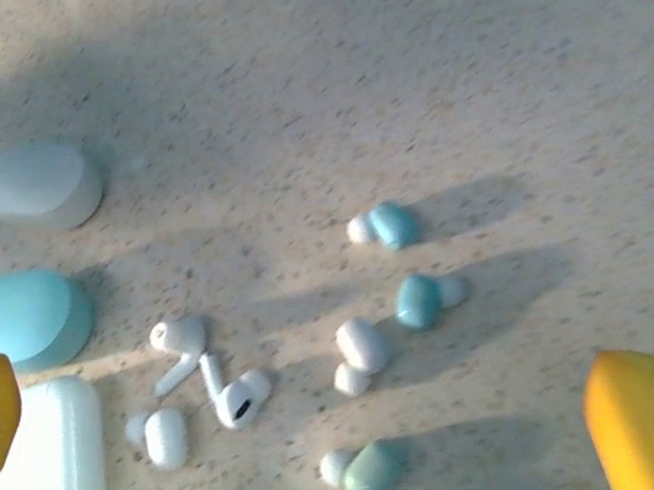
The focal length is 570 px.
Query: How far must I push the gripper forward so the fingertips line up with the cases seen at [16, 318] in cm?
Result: 11
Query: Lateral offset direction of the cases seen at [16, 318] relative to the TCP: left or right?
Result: left
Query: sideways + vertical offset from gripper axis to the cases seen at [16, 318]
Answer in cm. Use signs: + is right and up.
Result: (-11, -8)
